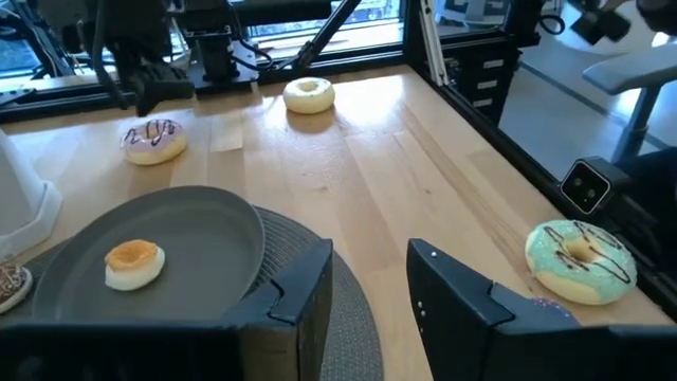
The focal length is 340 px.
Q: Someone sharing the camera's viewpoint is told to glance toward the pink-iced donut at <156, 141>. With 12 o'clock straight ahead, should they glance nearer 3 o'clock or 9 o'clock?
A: 9 o'clock.
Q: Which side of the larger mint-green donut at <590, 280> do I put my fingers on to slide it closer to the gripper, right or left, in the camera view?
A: Right.
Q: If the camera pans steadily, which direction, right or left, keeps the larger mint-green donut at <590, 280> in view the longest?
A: Right.
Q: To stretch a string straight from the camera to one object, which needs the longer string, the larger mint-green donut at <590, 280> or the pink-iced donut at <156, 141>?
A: The pink-iced donut.
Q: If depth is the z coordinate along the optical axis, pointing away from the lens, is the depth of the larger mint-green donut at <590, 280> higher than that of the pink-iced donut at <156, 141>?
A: No.
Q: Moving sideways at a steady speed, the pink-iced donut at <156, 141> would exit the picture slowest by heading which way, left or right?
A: Right.
